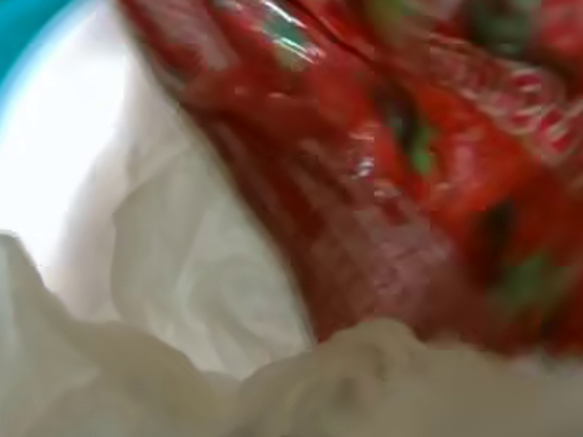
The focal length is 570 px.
Point <559, 11> is at a depth of 0.165 m.
The straight-line distance between point <559, 11> and the red-and-white wrapper located at <493, 159> is 0.047 m.
In the real scene, point <126, 288> and point <234, 265> are separated by 0.035 m, point to point.
